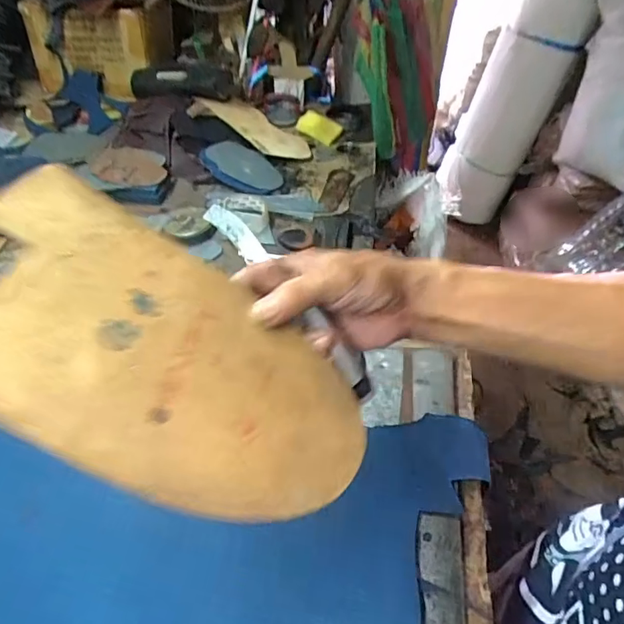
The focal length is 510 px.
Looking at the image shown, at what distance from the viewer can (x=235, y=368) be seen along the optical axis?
0.308 m

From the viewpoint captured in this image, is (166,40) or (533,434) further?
(533,434)

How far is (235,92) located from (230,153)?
0.568ft

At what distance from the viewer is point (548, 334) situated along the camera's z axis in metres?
0.356

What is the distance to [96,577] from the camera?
1.349 feet

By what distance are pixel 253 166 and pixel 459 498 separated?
26.86 inches

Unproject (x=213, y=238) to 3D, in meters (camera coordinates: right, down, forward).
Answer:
(-0.148, -0.110, 0.771)

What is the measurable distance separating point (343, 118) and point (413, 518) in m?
0.848

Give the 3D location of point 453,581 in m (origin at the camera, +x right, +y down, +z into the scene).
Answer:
(0.116, 0.219, 0.419)

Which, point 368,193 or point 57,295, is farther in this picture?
point 368,193

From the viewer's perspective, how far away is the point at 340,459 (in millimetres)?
305

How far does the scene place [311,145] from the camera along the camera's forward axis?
100.8 centimetres

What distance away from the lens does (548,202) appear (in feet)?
5.943

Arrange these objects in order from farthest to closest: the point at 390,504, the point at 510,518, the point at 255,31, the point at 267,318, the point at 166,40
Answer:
the point at 510,518 > the point at 166,40 > the point at 255,31 > the point at 390,504 > the point at 267,318

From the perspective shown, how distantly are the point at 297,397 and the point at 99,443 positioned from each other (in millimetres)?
113

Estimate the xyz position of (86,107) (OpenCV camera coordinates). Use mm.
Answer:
(-461, -419, 1051)

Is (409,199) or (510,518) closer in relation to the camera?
(409,199)

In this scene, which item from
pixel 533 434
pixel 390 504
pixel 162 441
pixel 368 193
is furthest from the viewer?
pixel 533 434

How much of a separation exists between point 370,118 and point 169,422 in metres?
0.919

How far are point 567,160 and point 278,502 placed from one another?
6.049 ft

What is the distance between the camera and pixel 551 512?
1347 mm

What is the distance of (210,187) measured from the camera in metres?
0.912

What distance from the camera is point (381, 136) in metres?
1.034
